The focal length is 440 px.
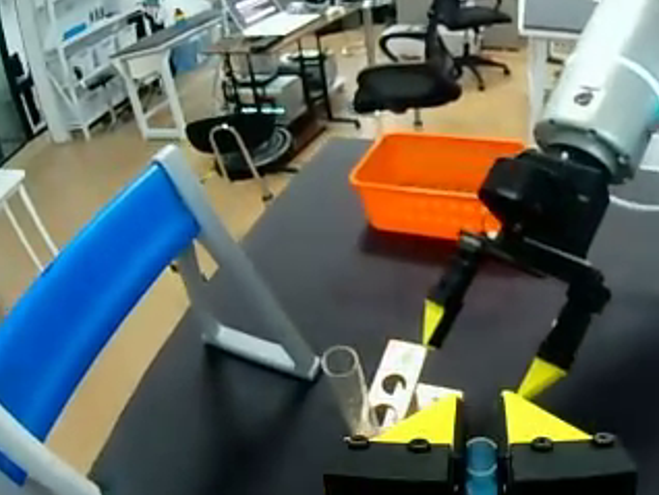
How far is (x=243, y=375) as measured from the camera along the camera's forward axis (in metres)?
0.503

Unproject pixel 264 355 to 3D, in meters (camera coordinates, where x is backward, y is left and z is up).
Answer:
(-0.500, 0.080, -0.122)

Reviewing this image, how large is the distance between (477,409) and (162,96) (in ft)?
14.625

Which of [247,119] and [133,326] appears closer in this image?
[247,119]

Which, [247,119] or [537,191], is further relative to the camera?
[247,119]

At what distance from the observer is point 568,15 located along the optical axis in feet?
5.181

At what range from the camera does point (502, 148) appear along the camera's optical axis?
603 mm

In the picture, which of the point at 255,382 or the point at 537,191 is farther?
the point at 255,382

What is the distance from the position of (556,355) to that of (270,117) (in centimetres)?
119.2

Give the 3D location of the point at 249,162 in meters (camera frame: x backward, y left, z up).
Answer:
(-1.427, 0.273, 0.270)

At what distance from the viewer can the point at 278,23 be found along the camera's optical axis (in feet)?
6.706

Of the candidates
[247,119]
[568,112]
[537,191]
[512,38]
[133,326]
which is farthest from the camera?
[512,38]

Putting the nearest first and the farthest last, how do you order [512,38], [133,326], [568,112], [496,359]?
[568,112], [496,359], [133,326], [512,38]

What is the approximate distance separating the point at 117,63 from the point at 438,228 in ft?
13.511

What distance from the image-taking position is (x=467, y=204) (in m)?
0.530

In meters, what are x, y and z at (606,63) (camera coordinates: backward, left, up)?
(-0.278, -0.211, 0.152)

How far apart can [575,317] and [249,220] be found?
6.428 feet

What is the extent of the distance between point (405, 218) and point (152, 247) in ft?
1.210

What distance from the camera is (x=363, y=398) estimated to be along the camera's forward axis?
10.24 inches

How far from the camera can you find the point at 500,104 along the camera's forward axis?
8.419 ft

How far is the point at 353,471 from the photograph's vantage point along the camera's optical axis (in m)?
0.080

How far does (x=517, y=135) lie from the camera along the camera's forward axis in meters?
2.246

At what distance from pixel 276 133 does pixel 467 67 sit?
2.161 m
